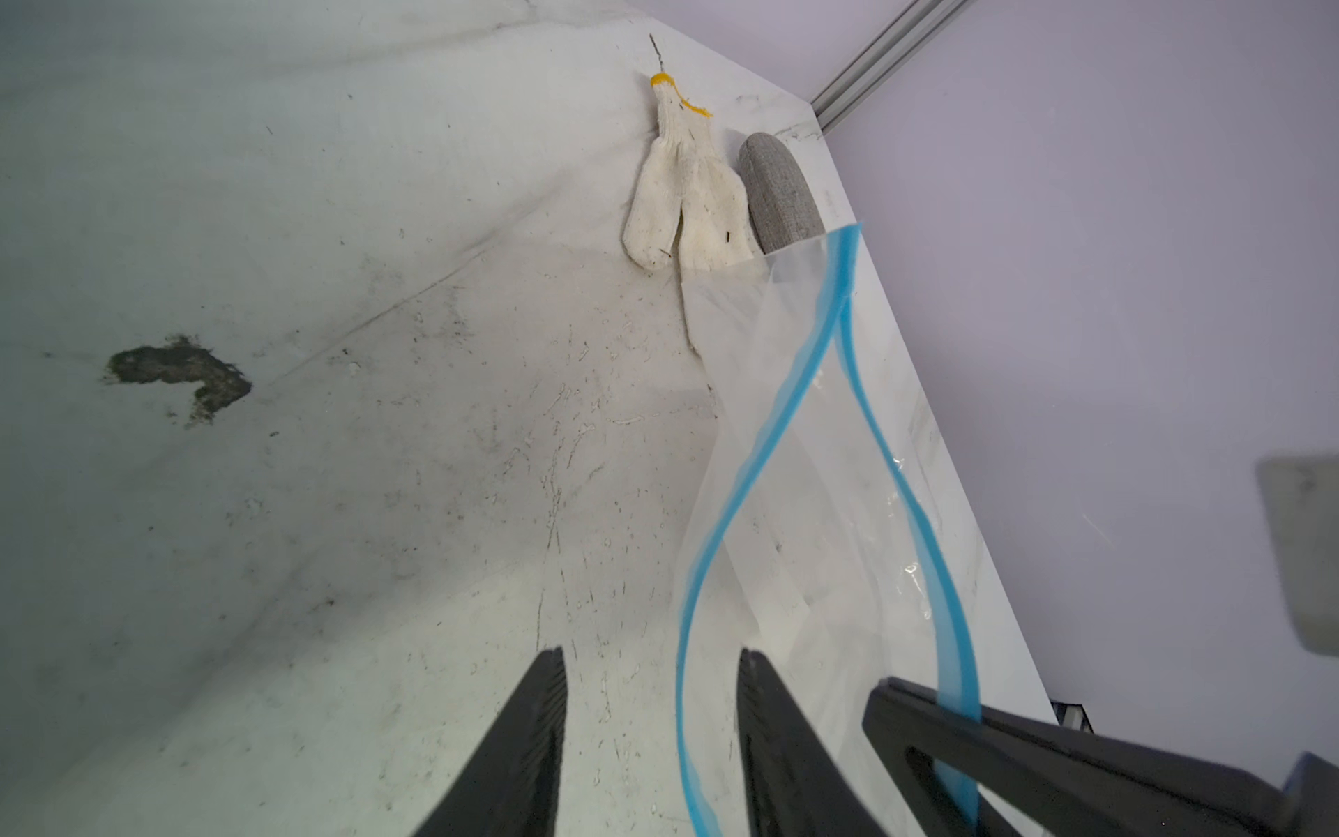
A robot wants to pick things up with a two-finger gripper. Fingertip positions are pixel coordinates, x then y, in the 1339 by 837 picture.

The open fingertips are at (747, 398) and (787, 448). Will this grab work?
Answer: Yes

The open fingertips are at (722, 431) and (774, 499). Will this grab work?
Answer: Yes

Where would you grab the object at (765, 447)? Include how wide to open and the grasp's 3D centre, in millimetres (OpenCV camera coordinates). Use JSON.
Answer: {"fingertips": [[733, 442], [767, 485]], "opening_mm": 36, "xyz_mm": [58, 31, 298]}

